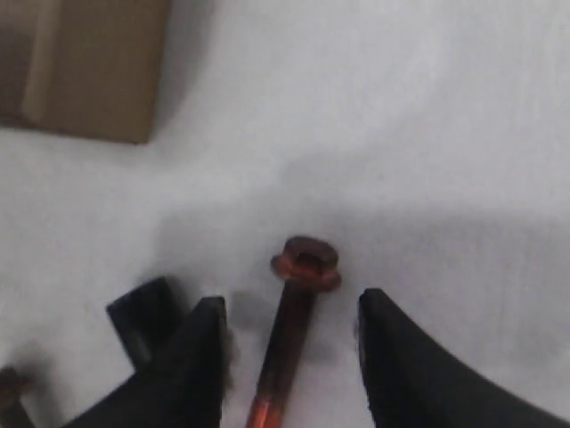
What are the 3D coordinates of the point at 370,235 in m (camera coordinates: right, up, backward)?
(0.025, -0.012, -0.135)

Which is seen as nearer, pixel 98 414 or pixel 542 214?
pixel 98 414

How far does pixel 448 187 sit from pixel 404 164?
15 millimetres

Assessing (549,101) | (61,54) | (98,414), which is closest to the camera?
(98,414)

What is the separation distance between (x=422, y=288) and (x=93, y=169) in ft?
0.360

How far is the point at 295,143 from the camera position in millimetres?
136

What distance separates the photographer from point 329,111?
135mm

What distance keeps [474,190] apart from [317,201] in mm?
47

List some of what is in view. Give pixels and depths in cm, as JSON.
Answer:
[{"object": "black sleeve", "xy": [143, 316], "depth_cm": 12.5}, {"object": "loose bolt", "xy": [305, 260], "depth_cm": 12.7}]

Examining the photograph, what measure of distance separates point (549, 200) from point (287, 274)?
8.1 centimetres

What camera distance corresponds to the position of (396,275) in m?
0.135

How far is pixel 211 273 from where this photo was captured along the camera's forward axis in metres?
0.139

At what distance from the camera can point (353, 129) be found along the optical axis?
134 millimetres

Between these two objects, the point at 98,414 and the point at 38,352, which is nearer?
the point at 98,414

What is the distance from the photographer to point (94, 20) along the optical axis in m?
0.100

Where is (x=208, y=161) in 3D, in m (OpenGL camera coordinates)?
(-0.025, 0.012, -0.138)

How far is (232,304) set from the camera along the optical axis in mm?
140

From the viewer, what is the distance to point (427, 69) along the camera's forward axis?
0.433 ft
